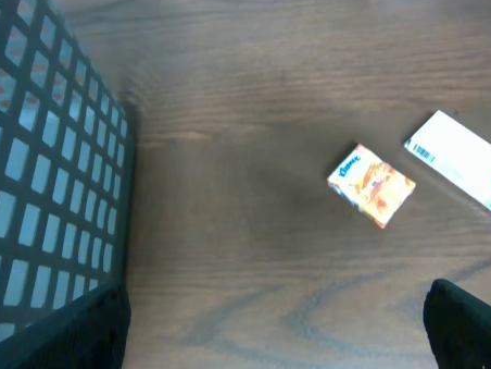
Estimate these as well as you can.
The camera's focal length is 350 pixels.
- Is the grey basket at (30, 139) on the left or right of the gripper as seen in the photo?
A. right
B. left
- B. left
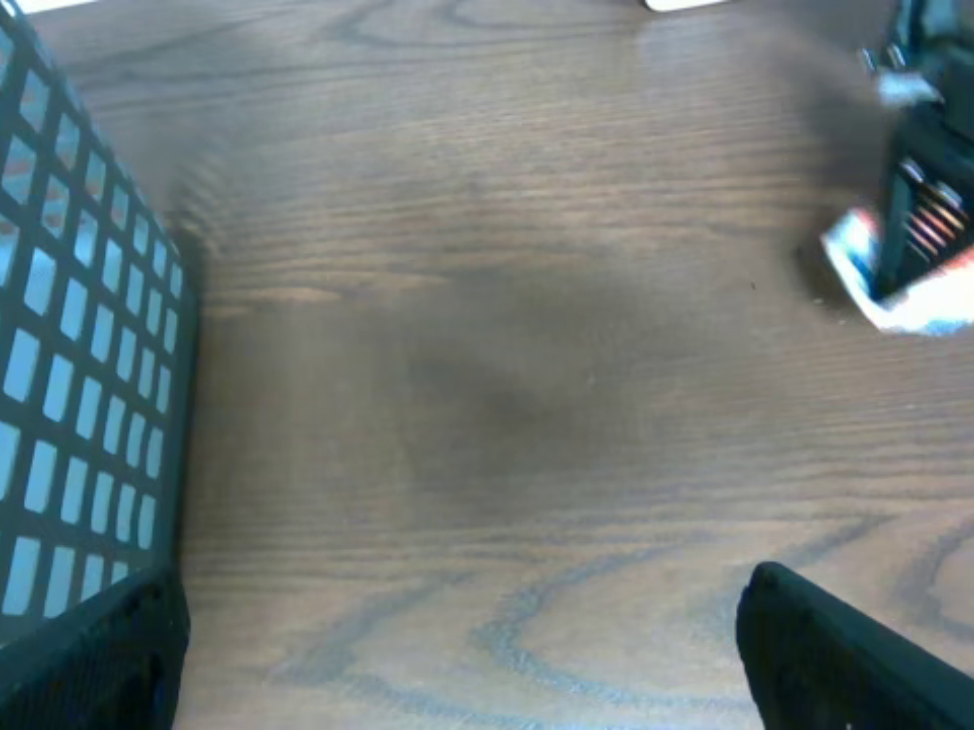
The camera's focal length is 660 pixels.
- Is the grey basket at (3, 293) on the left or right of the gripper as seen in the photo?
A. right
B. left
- B. left
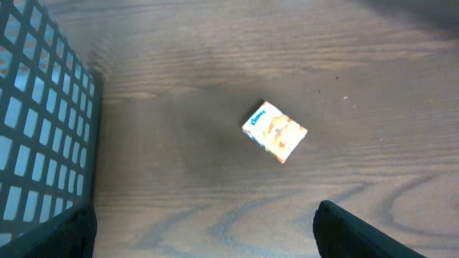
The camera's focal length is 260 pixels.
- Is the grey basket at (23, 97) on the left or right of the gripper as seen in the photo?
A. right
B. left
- B. left
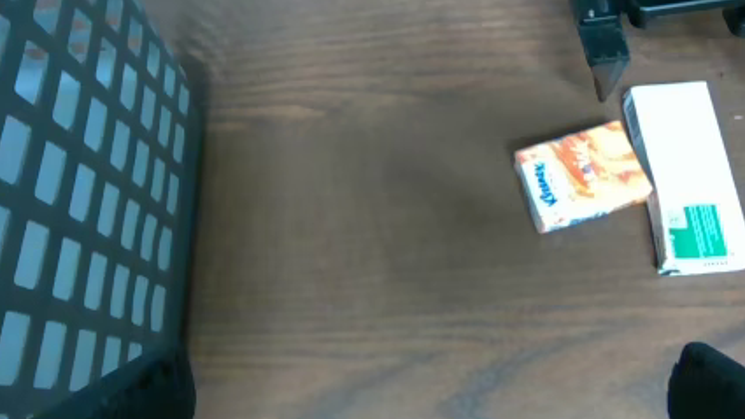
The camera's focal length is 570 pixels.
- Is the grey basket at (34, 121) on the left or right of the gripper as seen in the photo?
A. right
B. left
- B. left
